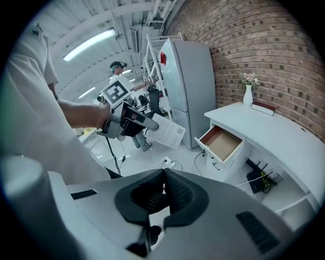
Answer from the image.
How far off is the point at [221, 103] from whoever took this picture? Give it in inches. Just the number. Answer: 39.5
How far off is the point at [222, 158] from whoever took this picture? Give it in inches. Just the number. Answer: 20.4
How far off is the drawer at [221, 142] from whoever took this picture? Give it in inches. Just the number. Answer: 23.8
